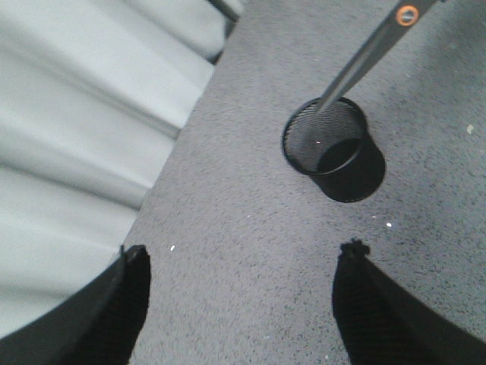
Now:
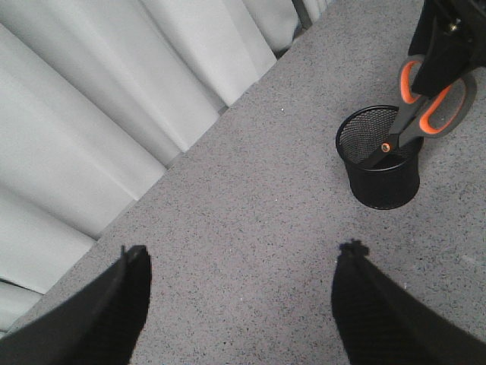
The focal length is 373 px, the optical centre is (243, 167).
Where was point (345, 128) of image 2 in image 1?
[286, 132]
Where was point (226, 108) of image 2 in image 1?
[179, 131]
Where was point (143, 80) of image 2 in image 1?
[74, 141]
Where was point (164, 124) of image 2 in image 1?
[116, 172]
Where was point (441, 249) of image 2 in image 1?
[420, 227]
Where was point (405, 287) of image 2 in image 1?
[394, 277]
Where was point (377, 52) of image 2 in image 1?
[309, 31]
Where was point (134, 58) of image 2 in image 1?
[55, 123]
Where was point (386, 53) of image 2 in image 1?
[318, 29]
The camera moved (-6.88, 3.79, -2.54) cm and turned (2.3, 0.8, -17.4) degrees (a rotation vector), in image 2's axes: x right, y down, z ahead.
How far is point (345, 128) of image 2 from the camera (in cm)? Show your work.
Same point in image 1: (286, 132)
Lens distortion: small
With the camera's turn undone = (286, 132) rotated by (-2.3, -0.8, 17.4) degrees = (287, 160)
Parallax in x = 287 - 345 = -58 px
Pixels from centre = 287 - 243 = 44 px
Depth = (focal length · move right - pixels from centre · move ahead) / parallax = (373 · (-6.88) - 44 · (-2.54)) / (-58) = (-2566.24 - (-111.76)) / (-58) = -2454.48 / (-58) = 42.3 cm
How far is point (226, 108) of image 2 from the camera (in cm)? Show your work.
Same point in image 1: (179, 131)
Lens distortion: small
With the camera's turn undone = (179, 131) rotated by (-2.3, -0.8, 17.4) degrees = (185, 128)
Parallax in x = 185 - 226 = -41 px
Pixels from centre = 185 - 243 = -58 px
Depth = (focal length · move right - pixels from centre · move ahead) / parallax = (373 · (-6.88) - (-58) · (-2.54)) / (-41) = (-2566.24 - 147.32) / (-41) = -2713.56 / (-41) = 66.2 cm
